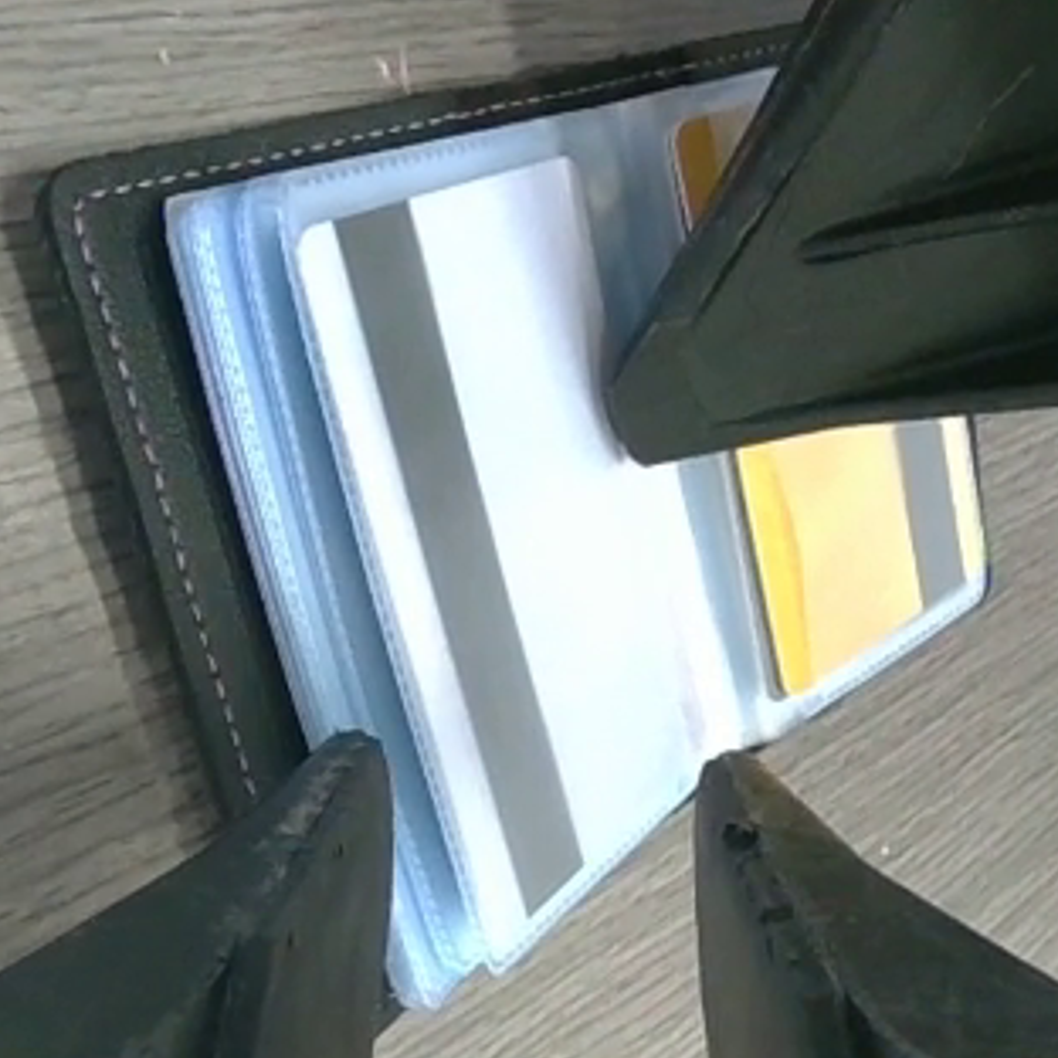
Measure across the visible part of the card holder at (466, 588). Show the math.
Actual span ≈ 9.7 cm
Opposite edges: (444, 110), (656, 822)
Apparent span = sqrt((656 - 444)^2 + (822 - 110)^2) = 743 px
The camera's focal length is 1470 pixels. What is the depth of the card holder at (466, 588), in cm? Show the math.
Depth = focal length * actual span / apparent span = 1470 * 9.7 / 743 = 19.2 cm
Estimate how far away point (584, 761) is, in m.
0.192
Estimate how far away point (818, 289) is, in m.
0.176
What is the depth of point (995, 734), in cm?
28.0
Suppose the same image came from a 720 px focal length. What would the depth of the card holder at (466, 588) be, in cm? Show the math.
Depth = focal length * actual span / apparent span = 720 * 9.7 / 743 = 9.4 cm
